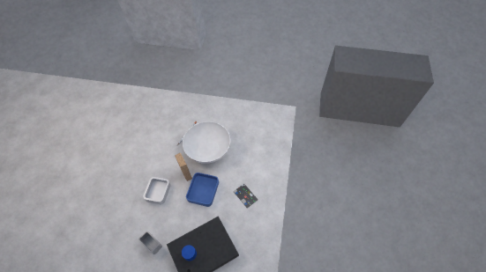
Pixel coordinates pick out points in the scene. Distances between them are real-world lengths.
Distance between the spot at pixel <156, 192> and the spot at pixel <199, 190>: 16 cm
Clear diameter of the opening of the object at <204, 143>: 18 cm
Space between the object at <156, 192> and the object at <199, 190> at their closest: 8 cm
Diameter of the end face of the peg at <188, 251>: 4 cm
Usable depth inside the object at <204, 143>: 6 cm
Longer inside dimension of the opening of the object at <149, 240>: 6 cm
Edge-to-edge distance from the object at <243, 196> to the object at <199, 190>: 6 cm
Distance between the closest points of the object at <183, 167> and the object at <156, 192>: 6 cm
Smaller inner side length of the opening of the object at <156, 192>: 6 cm
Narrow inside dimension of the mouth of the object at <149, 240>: 3 cm
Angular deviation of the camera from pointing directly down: 34 degrees
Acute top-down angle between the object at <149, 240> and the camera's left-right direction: 41 degrees
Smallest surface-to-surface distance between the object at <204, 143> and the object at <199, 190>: 4 cm
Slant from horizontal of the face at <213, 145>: 2 degrees
